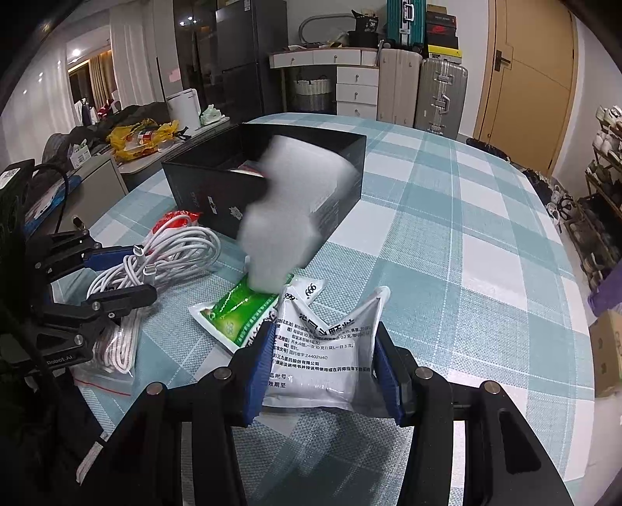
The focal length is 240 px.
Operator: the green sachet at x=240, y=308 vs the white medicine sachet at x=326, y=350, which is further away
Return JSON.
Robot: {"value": "green sachet"}
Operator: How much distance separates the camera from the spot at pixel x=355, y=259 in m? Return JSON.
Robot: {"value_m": 0.194}
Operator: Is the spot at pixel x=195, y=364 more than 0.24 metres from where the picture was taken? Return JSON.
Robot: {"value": false}
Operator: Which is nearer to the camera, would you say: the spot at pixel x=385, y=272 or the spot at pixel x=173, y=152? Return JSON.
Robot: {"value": "spot at pixel x=385, y=272"}
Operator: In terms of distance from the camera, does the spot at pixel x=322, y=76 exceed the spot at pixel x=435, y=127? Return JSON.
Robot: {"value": true}
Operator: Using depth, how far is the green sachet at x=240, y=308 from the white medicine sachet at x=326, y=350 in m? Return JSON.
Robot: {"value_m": 0.065}
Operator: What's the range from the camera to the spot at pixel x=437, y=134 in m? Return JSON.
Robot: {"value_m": 1.429}
